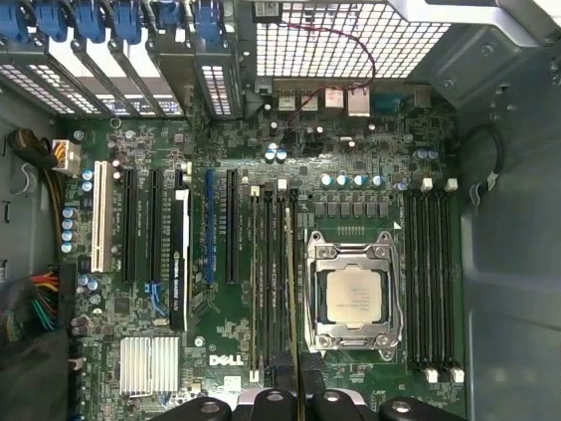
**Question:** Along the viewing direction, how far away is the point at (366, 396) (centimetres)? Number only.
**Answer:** 30.7

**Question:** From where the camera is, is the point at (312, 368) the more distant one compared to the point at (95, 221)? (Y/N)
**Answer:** N

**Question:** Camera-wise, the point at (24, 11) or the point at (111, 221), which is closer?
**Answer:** point at (24, 11)

